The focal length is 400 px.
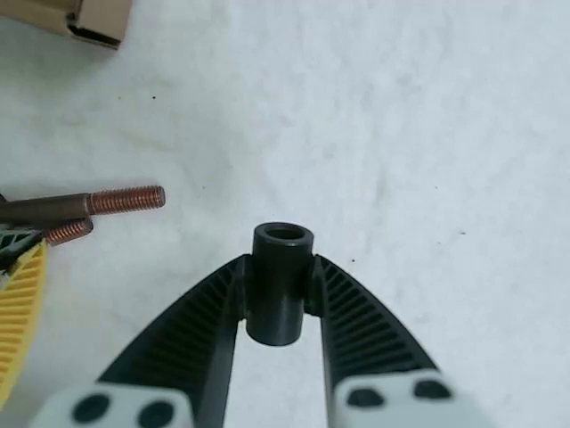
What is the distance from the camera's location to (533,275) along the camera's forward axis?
0.182 m

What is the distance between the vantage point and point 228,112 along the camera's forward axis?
0.157 m

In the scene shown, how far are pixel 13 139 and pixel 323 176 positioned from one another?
4.81 inches

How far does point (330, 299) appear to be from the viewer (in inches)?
4.33

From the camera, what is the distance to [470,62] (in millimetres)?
155

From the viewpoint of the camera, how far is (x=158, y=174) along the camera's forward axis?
0.162 meters

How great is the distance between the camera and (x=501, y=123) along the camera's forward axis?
0.530ft

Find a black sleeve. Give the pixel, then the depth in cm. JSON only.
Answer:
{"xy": [282, 289], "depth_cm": 12.5}

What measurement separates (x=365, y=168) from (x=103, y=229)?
4.40 inches

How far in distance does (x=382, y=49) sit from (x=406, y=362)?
115 millimetres

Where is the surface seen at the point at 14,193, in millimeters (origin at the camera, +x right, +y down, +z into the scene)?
(-113, -9, 162)

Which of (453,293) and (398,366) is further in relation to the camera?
(453,293)

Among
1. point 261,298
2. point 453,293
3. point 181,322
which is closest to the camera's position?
point 181,322

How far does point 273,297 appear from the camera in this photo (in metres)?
0.126

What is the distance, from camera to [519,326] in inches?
7.47

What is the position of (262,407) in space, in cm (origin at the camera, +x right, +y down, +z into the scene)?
(-1.6, 9.4, 19.7)

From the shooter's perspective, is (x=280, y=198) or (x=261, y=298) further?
(x=280, y=198)

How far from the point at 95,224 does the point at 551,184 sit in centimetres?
19.2
